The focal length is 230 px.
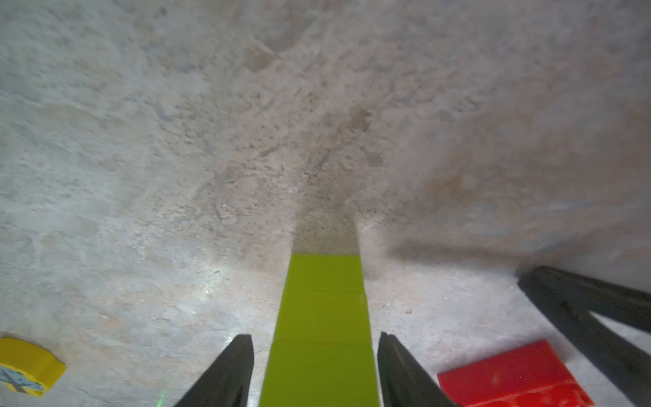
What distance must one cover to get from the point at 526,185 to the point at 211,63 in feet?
0.345

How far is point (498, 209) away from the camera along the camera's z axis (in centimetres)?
8.1

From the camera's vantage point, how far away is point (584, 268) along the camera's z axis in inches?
3.54

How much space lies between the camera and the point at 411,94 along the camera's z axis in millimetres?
65

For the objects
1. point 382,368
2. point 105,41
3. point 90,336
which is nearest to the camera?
point 105,41

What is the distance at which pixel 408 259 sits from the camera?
9.6 cm

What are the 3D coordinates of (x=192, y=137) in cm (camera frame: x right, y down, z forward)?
(-4.2, -2.4, 7.8)

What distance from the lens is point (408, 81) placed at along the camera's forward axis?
64mm

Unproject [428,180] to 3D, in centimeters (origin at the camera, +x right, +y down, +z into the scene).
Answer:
(3.8, -1.1, 7.8)

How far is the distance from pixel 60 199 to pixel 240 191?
0.080 m

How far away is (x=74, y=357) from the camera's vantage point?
0.572 ft

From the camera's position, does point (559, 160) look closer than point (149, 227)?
Yes

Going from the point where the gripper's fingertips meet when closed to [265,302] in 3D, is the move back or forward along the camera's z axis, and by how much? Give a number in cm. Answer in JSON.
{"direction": "forward", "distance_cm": 2.4}

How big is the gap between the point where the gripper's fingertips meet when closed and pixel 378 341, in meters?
0.052

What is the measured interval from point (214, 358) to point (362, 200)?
5.90 inches

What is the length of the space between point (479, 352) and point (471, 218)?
0.092 meters

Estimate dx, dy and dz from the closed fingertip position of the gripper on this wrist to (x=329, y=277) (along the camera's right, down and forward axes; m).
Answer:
(0.005, -0.027, -0.005)

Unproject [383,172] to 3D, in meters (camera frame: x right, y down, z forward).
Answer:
(0.023, -0.013, 0.078)

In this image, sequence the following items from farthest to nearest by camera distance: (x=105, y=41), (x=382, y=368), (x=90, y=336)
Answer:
1. (x=90, y=336)
2. (x=382, y=368)
3. (x=105, y=41)

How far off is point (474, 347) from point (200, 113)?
0.554ft

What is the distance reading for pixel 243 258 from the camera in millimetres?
105

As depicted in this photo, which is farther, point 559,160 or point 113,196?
point 113,196

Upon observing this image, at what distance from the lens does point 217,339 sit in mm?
144

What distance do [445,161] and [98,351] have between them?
24.8cm

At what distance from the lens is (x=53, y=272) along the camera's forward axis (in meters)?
0.122

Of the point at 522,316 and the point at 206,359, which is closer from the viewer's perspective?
the point at 522,316

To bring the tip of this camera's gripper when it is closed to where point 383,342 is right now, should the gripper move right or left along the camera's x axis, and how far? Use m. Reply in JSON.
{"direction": "right", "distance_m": 0.027}
